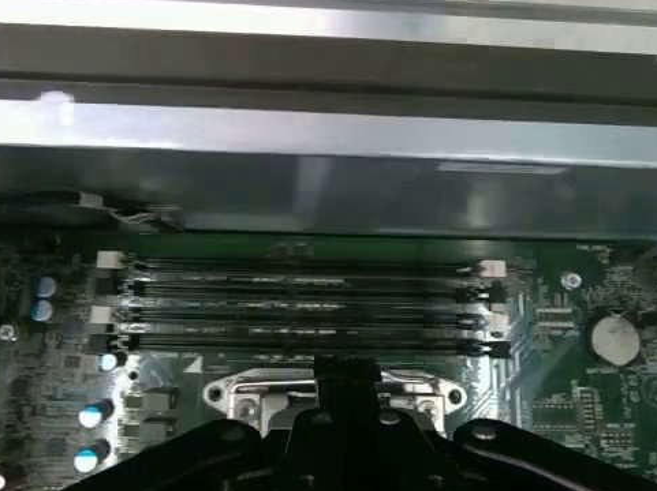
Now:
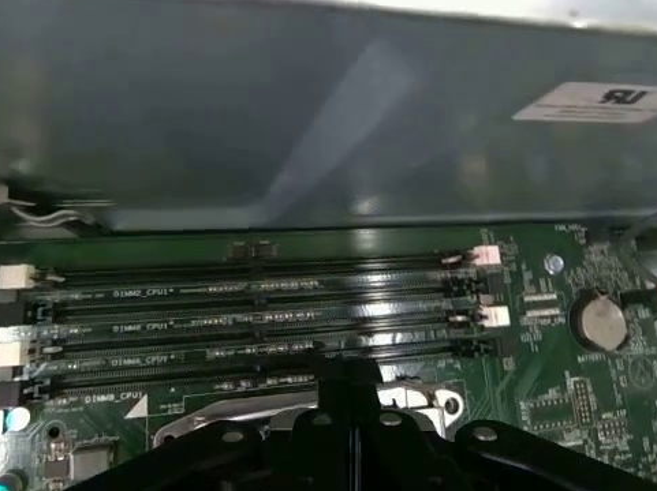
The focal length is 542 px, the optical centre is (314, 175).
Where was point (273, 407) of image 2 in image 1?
[299, 378]
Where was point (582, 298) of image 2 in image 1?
[596, 314]
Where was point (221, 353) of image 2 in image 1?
[260, 331]
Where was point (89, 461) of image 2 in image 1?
[155, 400]
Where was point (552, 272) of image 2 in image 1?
[569, 288]
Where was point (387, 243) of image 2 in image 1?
[407, 251]
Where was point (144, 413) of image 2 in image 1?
[198, 370]
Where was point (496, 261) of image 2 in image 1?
[502, 274]
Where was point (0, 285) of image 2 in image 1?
[98, 265]
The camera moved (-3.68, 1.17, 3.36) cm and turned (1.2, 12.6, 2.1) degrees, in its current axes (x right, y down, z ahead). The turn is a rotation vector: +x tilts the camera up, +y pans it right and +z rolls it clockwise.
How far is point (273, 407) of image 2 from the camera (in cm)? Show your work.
Same point in image 1: (299, 378)
Lens distortion: small
Corrected for the turn = (299, 378) rotated by (-1.2, -12.6, -2.1) degrees = (184, 400)
Shift in x = 184 − 273 = -89 px
Pixels from centre = 184 − 314 = -130 px
Depth = (focal length × move right − pixels from centre × move ahead) / shift = (542 × (-3.68) − (-130) × 3.36) / (-89) = (-1994.56 − (-436.8)) / (-89) = -1557.76 / (-89) = 17.5 cm
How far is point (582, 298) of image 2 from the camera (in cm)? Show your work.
Same point in image 1: (596, 314)
Lens distortion: small
Corrected for the turn = (596, 314) rotated by (-1.2, -12.6, -2.1) degrees = (464, 307)
Shift in x = 464 − 582 = -118 px
Pixels from centre = 464 − 314 = 150 px
Depth = (focal length × move right − pixels from centre × move ahead) / shift = (542 × (-3.68) − 150 × 3.36) / (-118) = (-1994.56 − 504) / (-118) = -2498.56 / (-118) = 21.2 cm
